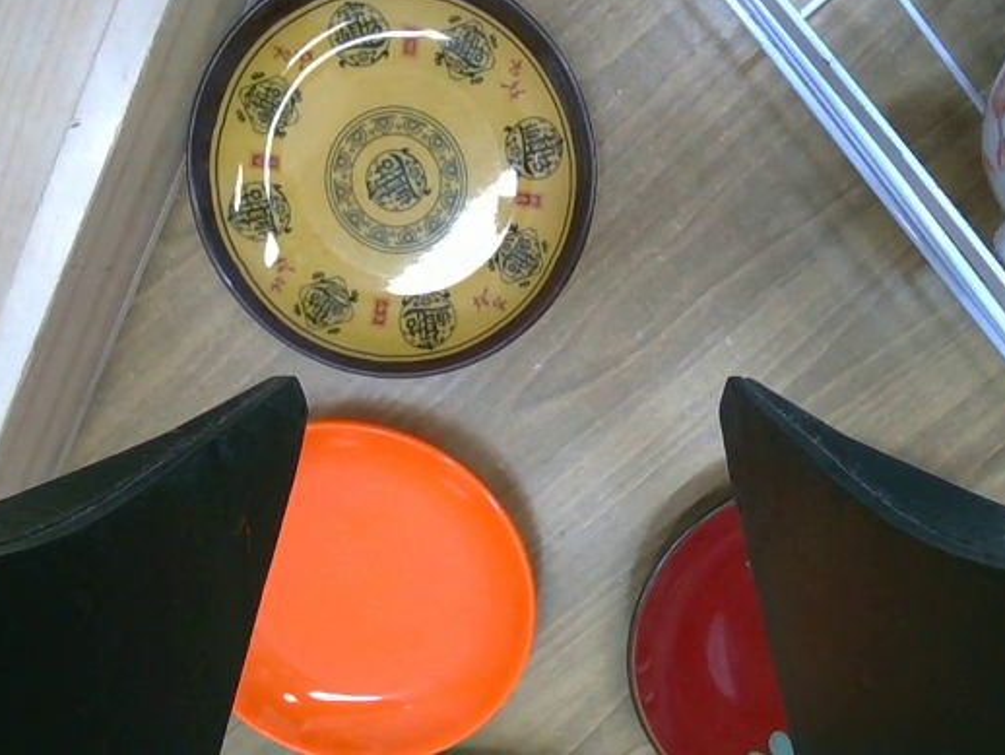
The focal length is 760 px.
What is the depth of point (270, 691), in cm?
32.6
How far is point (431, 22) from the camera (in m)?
0.28
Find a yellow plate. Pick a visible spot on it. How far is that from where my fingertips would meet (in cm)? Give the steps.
Where the fingertips would meet: at (509, 394), depth ≈ 14.9 cm
Yellow plate: at (392, 164), depth ≈ 28.8 cm
Forward = object depth - fingertip depth = 28.8 - 14.9 = 13.9 cm
Right of the fingertips ≈ -5.0 cm
Down from the fingertips ≈ -7.0 cm
Total distance = sqrt(forward^2 + right^2 + down^2) = sqrt(13.9^2 + (-5.0)^2 + (-7.0)^2) = 16.3 cm
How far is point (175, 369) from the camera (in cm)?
31.3
